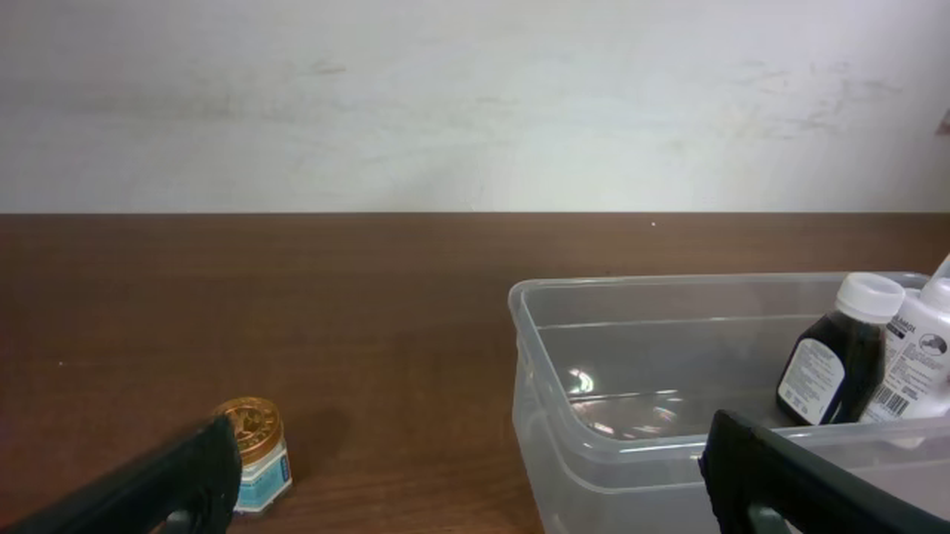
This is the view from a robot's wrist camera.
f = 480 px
The small gold-lidded jar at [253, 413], relative to the gripper: left side or right side?

left

The white cap at [869, 301], relative to the gripper: left side or right side?

right

The container at [650, 350], relative to the gripper: left side or right side?

right

Would the container at [650, 350] remain out ahead of the end effector after it moves 9cm forward?

yes

Along the gripper's pointing direction, how far is the fingertip plane from the small gold-lidded jar? Give it in centimeters.

about 11.9cm

